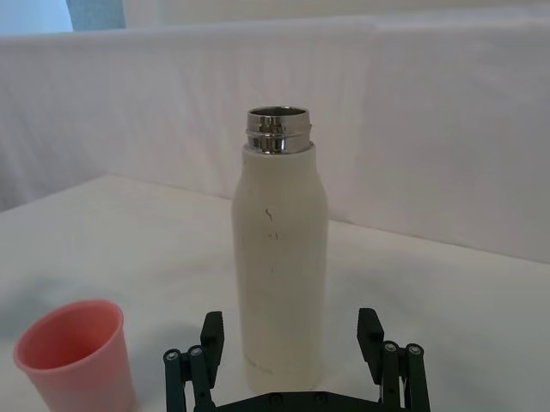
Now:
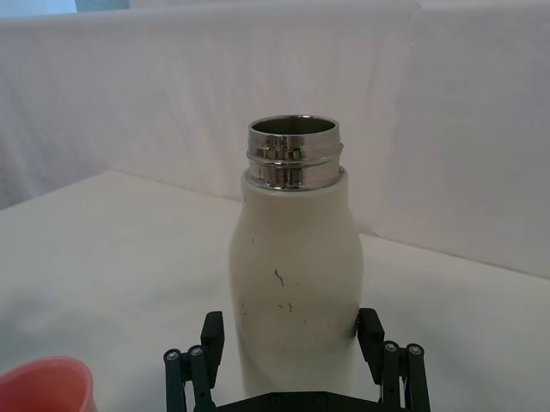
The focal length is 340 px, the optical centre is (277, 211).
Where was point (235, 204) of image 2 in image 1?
[225, 200]
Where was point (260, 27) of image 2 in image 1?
[246, 43]
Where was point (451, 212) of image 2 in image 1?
[412, 197]
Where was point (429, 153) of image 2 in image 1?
[390, 147]
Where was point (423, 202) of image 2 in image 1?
[388, 190]
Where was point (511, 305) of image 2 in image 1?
[461, 272]
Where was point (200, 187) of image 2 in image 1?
[193, 186]
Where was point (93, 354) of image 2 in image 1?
hidden
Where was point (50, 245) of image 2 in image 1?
[58, 236]
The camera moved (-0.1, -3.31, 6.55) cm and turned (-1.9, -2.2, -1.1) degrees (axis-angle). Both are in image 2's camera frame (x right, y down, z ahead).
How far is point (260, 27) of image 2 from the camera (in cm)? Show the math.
Same point in image 1: (246, 43)
Lens distortion: small
With the camera's turn undone = (246, 43) rotated by (1.9, 2.2, 1.1) degrees = (262, 29)
Shift in x = 262 - 260 = 2 px, too small to triangulate
Estimated depth: about 42.5 cm
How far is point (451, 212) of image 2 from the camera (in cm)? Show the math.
Same point in image 1: (412, 197)
Lens distortion: small
With the camera's turn undone = (412, 197) rotated by (1.9, 2.2, 1.1) degrees = (428, 188)
Shift in y = 188 - 212 = -24 px
Pixels from centre = 188 - 211 = -23 px
Depth = (focal length * move down - pixels from centre * move ahead) / shift = (340 * (-3.31) - (-23) * 6.55) / (-24) = (-1125.4 - (-150.65)) / (-24) = -974.75 / (-24) = 40.6 cm
